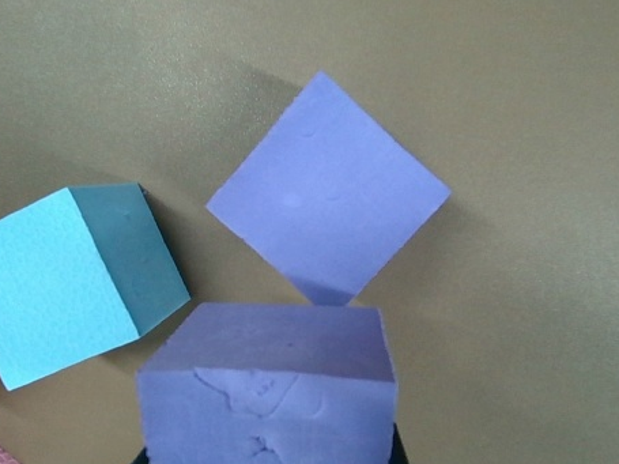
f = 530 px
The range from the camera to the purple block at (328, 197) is 7.0 inches.
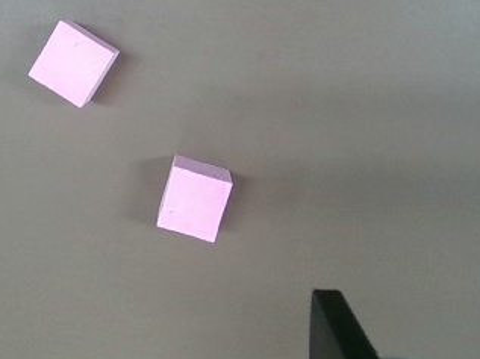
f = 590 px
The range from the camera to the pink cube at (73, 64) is 22.2 inches.
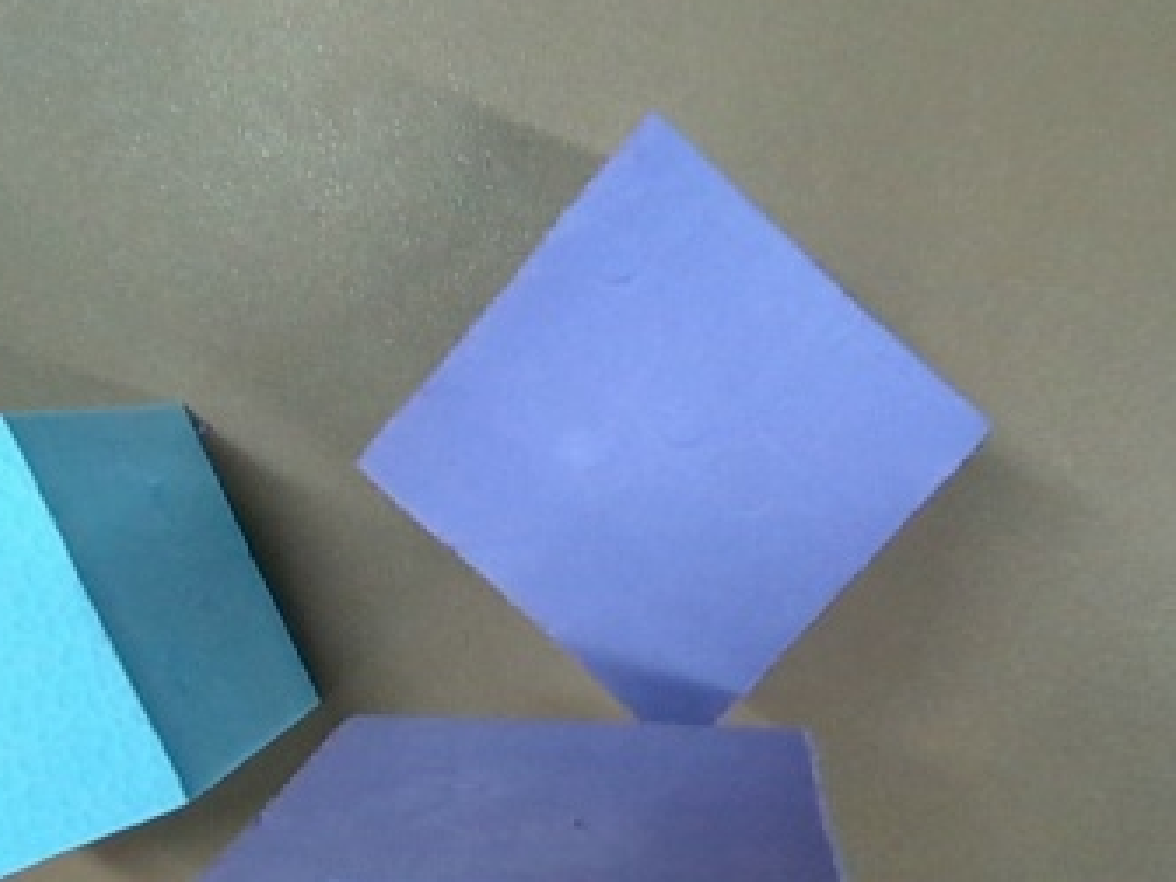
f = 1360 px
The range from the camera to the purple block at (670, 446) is 7.0 inches.
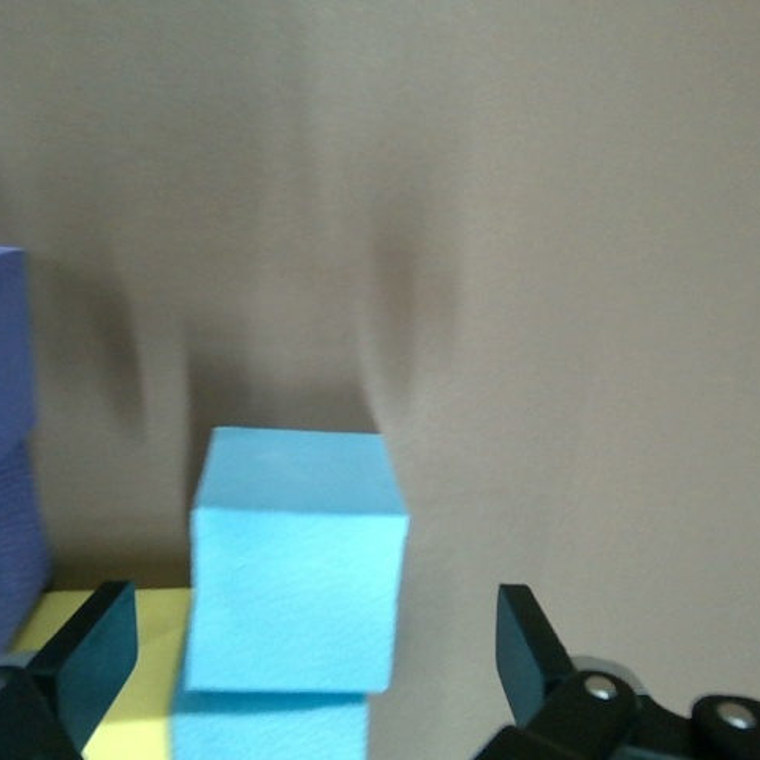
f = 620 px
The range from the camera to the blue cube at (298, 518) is 6.1 inches.
